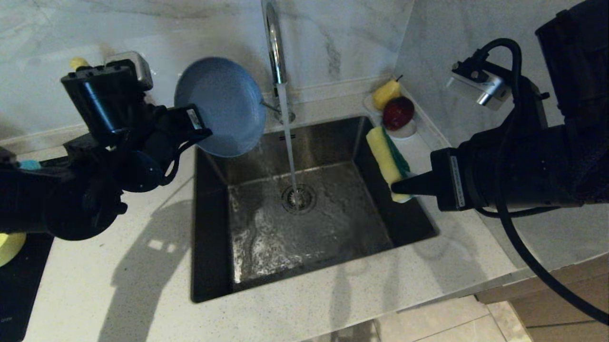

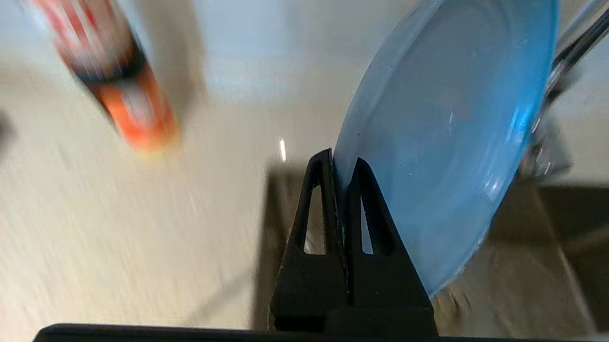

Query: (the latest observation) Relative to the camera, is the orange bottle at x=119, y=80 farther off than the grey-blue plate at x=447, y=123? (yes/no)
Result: Yes.
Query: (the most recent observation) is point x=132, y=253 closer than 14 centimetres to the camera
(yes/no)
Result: No.
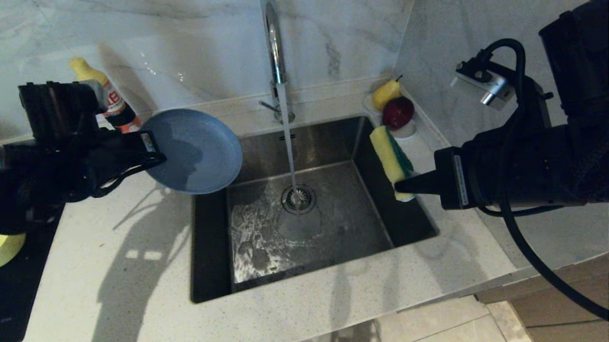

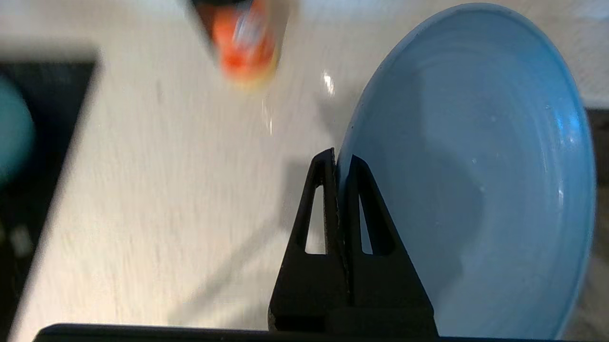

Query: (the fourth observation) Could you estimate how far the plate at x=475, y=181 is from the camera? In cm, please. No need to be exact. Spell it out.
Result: Nineteen centimetres.
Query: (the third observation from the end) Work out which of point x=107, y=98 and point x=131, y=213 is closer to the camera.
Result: Point x=107, y=98.
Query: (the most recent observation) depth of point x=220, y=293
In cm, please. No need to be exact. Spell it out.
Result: Twenty-five centimetres.
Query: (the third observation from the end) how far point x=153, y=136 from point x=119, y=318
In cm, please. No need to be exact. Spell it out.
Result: Nineteen centimetres.
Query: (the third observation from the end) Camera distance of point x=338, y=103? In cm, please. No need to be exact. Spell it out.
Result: Forty-two centimetres.
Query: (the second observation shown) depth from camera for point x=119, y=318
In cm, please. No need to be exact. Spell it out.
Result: Twenty-seven centimetres.
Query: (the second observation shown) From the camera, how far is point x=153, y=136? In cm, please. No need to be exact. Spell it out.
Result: Thirty-five centimetres.
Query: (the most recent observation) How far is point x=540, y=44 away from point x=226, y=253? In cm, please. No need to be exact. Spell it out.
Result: Twenty-six centimetres.
